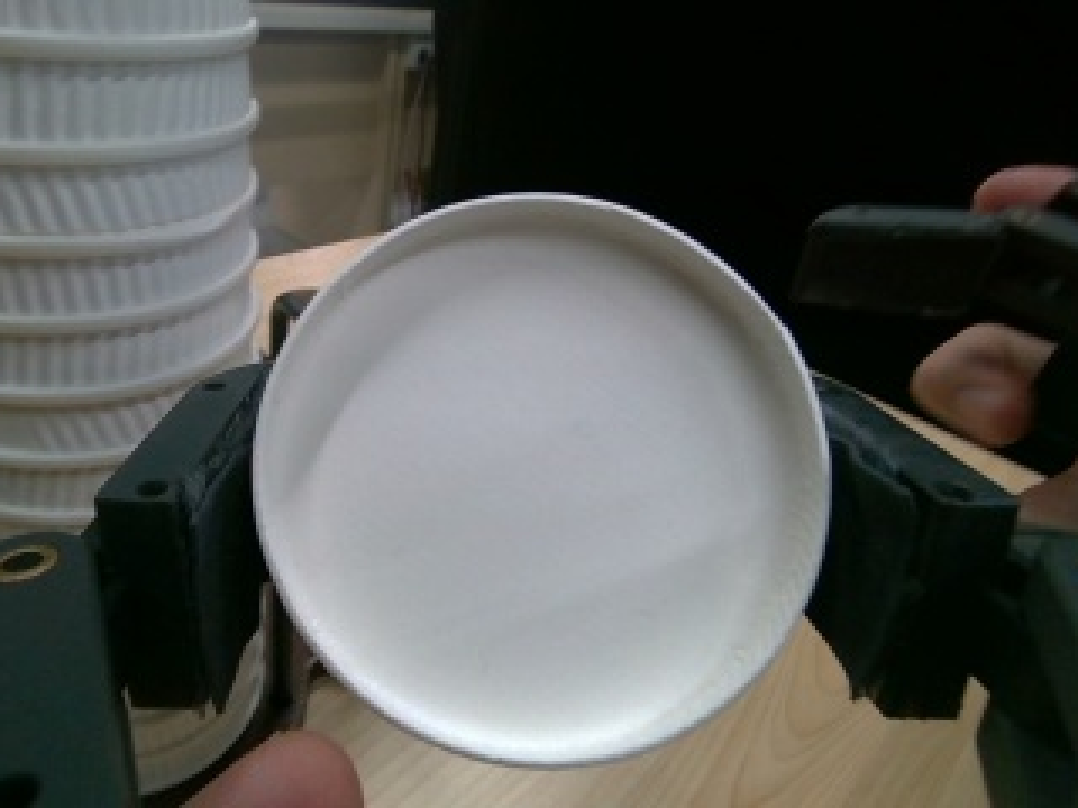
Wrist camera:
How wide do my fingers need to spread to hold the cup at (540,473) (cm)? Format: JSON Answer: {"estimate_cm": 6.5}
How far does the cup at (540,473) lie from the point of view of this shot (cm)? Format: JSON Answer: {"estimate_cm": 8.7}
